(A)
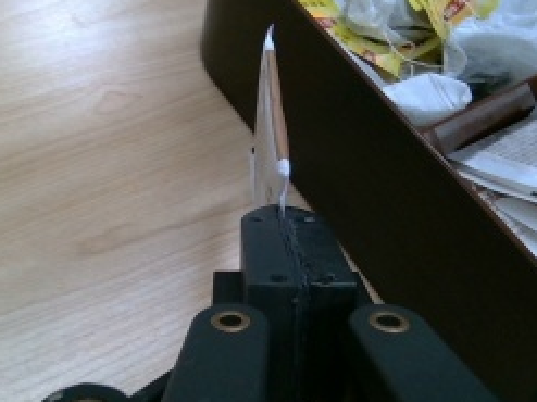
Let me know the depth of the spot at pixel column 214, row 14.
roughly 0.190 m
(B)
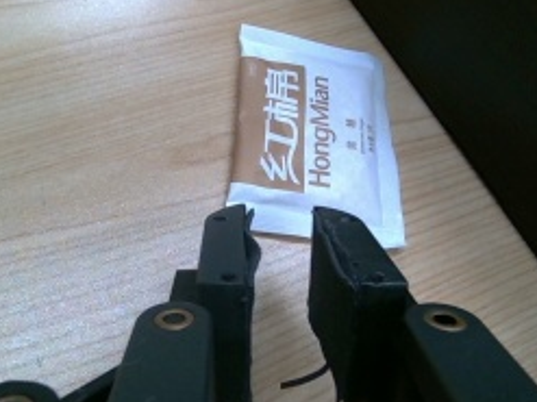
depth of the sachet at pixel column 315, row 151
roughly 0.137 m
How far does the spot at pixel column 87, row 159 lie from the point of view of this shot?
roughly 0.118 m
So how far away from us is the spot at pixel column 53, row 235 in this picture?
roughly 0.108 m
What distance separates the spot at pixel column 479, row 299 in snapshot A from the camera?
roughly 0.137 m
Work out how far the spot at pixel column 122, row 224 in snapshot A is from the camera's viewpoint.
roughly 0.164 m
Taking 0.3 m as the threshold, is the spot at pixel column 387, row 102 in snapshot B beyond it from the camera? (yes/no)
no
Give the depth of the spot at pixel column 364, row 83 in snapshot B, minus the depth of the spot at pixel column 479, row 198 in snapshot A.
0.028 m
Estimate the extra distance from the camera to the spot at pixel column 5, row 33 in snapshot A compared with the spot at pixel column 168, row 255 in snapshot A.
roughly 0.033 m
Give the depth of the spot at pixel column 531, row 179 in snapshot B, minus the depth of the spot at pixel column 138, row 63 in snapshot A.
-0.070 m
